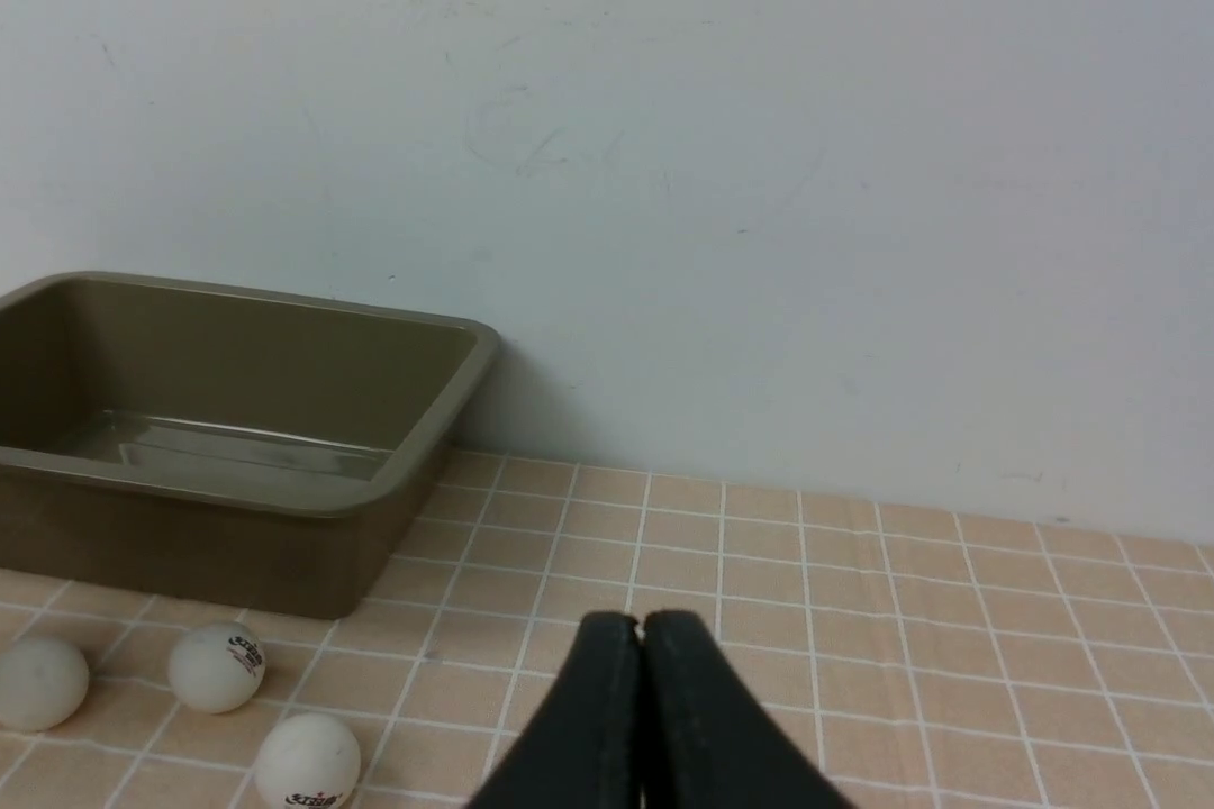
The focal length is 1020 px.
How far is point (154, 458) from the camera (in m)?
0.645
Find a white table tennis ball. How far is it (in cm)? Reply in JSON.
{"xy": [218, 658], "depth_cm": 43.9}
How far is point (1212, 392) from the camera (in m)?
0.587
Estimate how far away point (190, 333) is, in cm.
66.1
